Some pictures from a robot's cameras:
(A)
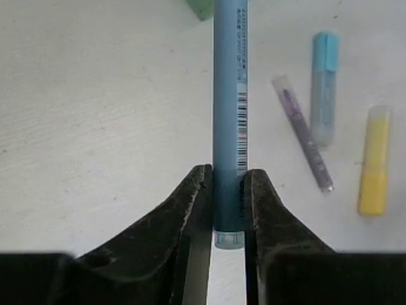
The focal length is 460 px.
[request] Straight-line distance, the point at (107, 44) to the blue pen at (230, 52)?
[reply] About 24.4 centimeters apart.
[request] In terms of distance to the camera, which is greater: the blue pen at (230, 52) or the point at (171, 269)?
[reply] The blue pen at (230, 52) is further away.
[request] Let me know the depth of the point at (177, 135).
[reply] 38.3 centimeters from the camera.
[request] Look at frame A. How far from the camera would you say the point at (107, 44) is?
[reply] Its depth is about 37.0 centimeters.
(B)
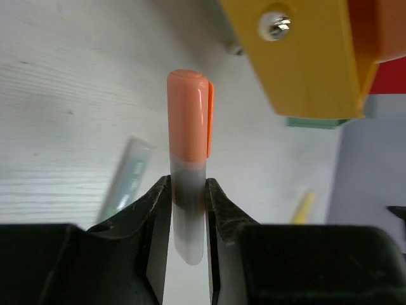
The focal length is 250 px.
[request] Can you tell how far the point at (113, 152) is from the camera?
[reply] Somewhere near 25.1 centimeters.
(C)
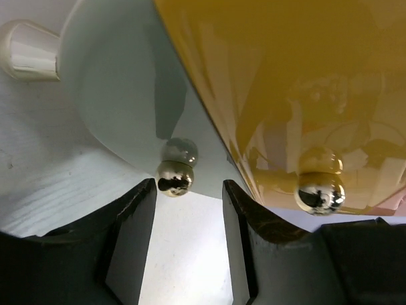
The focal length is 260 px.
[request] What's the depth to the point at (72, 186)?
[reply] That's 15.5 centimeters.
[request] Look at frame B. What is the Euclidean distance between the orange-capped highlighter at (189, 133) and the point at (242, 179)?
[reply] 33.4 centimeters or so.
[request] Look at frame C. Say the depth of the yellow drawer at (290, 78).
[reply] Its depth is about 6.8 centimeters.
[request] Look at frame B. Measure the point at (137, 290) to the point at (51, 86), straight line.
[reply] Roughly 19.1 centimeters in a straight line.
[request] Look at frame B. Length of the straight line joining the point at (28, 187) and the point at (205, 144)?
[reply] Around 16.3 centimeters, point to point.
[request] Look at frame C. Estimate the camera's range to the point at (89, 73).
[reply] The point at (89, 73) sits about 8.0 centimeters away.
